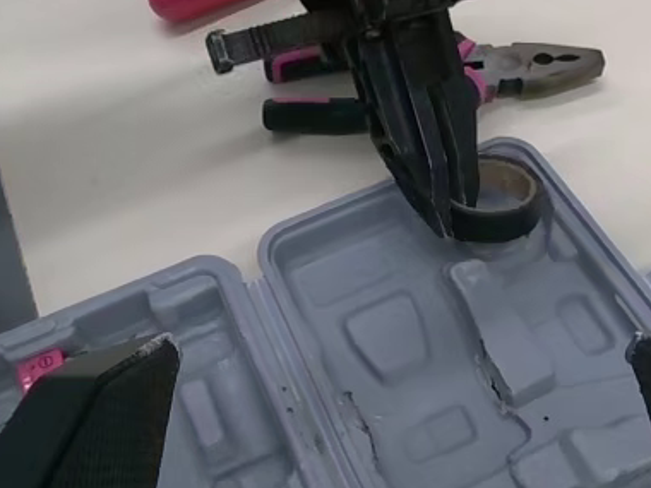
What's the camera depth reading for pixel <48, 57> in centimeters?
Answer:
36.7 cm
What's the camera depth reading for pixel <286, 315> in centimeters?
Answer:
24.7 cm
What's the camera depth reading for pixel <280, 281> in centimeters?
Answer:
25.5 cm
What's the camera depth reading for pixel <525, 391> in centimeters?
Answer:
22.1 cm
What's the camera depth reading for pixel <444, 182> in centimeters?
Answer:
23.1 cm
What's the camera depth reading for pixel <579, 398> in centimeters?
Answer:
22.1 cm
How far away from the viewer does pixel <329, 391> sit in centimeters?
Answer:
23.1 cm
